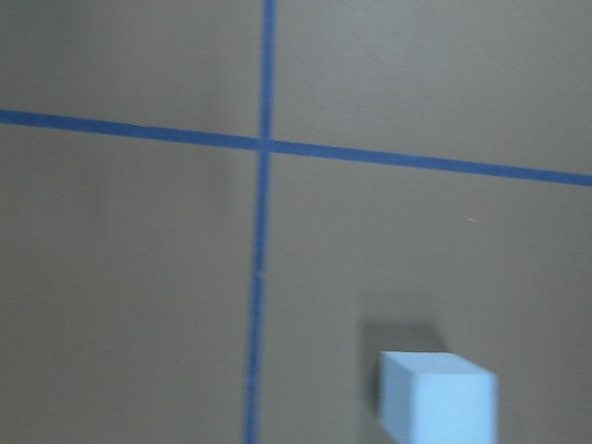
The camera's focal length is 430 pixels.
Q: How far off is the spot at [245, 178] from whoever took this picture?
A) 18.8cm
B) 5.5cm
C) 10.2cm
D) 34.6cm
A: D
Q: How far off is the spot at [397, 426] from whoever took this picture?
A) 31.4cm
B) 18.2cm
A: A
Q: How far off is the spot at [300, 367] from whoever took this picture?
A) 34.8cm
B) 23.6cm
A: A
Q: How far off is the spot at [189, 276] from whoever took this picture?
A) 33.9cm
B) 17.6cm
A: A
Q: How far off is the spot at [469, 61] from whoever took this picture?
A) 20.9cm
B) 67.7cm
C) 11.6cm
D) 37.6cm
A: D
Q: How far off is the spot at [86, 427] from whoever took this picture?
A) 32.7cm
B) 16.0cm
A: A
